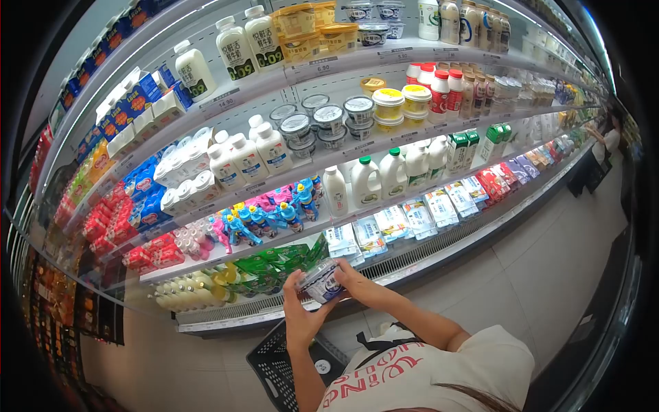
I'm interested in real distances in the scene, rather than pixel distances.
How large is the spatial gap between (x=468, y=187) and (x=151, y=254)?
186.7 cm

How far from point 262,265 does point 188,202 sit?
2.014 ft

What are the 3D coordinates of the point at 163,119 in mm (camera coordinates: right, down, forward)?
(-385, -205, 348)

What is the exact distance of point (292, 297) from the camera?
1.153ft

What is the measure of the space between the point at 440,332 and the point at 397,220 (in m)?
0.678

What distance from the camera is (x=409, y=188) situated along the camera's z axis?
85.6 cm

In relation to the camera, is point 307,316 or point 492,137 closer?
point 307,316

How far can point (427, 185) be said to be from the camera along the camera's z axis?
87.8cm

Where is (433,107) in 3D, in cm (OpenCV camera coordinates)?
(34.4, -32.7, 57.5)

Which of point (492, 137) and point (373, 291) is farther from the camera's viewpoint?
point (492, 137)

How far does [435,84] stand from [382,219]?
0.681 m

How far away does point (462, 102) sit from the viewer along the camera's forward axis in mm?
573

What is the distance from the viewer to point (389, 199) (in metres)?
0.885

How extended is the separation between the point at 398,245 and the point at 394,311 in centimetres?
74.7

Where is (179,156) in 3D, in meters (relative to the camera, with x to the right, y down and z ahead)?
(-0.445, -0.152, 0.504)

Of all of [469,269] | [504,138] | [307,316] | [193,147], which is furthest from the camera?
[469,269]

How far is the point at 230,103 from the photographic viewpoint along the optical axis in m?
0.379

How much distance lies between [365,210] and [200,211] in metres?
0.637

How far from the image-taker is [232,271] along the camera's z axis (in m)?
1.040

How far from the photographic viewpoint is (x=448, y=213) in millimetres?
969

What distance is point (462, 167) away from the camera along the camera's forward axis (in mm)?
861

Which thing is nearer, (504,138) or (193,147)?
(193,147)

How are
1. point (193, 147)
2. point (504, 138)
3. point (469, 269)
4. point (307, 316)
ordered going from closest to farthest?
point (307, 316) → point (193, 147) → point (504, 138) → point (469, 269)
